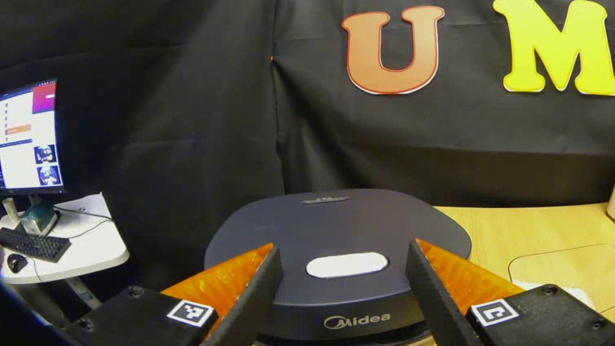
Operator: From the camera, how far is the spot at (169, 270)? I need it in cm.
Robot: 82.8
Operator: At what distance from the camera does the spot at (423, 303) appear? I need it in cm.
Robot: 10.3
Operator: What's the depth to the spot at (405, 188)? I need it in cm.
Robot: 68.5
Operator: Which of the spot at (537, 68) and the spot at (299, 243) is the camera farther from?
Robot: spot at (537, 68)
